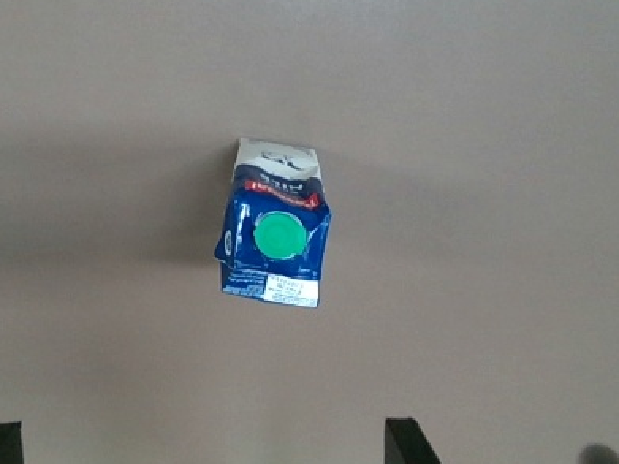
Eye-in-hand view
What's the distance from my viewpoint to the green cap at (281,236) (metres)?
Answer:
Depth: 0.413 m.
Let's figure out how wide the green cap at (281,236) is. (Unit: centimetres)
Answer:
Approximately 3.5 cm.
